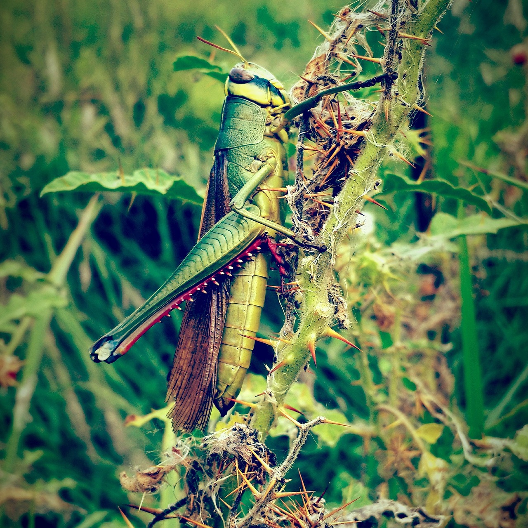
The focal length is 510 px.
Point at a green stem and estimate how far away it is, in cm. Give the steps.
Pixel: (41, 335)
Edge pixels: (7, 472), (95, 195)
Span in pixels = √((95 - 7)² + (472 - 195)²) = 291 px
True span ≈ 8.6 cm
Depth = focal length × true span / span in pixels = 510 × 8.6 / 291 = 15.1 cm
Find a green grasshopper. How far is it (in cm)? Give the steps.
Pixel: (224, 250)
Edge pixels: (174, 429), (274, 78)
Span in pixels = √((274 - 174)² + (429 - 78)²) = 365 px
True span ≈ 7.1 cm
Depth = focal length × true span / span in pixels = 510 × 7.1 / 365 = 9.9 cm
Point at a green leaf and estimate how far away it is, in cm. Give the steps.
Pixel: (127, 184)
Edge pixels: (51, 181), (195, 190)
Span in pixels = √((195 - 51)² + (190 - 181)²) = 144 px
True span ≈ 3.2 cm
Depth = focal length × true span / span in pixels = 510 × 3.2 / 144 = 11.3 cm
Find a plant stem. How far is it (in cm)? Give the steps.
Pixel: (471, 347)
Edge pixels: (463, 235), (477, 437)
Span in pixels = √((477 - 463)² + (437 - 235)²) = 202 px
True span ≈ 4.8 cm
Depth = focal length × true span / span in pixels = 510 × 4.8 / 202 = 12.1 cm
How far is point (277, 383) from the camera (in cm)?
9.0
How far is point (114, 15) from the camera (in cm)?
20.0
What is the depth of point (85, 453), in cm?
16.2
